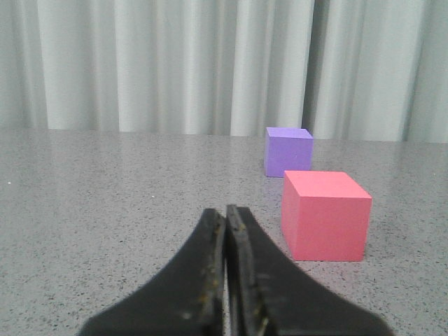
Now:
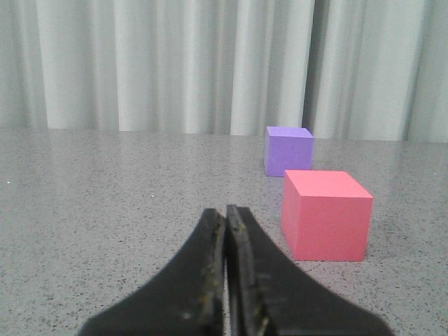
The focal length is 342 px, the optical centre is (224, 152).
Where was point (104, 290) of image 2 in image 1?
[105, 290]
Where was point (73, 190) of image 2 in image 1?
[74, 191]
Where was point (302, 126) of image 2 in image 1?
[302, 127]
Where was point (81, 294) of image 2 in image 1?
[82, 294]
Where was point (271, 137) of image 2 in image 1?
[271, 138]
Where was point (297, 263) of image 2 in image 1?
[297, 263]
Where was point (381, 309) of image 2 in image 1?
[380, 309]
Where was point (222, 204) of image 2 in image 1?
[222, 204]
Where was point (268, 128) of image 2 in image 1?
[268, 129]
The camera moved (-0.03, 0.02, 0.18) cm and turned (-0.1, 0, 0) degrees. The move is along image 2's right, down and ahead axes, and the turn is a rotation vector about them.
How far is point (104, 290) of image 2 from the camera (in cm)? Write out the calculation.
In image 1: (105, 290)
Lens distortion: small
Corrected for the turn = (105, 290) rotated by (0.1, 0, 0) degrees = (105, 289)
Shift in x = 105 - 104 = 1 px, too small to triangulate
Depth ≈ 25.0 cm
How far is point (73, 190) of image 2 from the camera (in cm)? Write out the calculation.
In image 1: (74, 191)
Lens distortion: small
Corrected for the turn = (74, 191) rotated by (0.1, 0, 0) degrees = (74, 190)
Shift in x = 74 - 73 = 1 px, too small to triangulate
Depth ≈ 41.7 cm
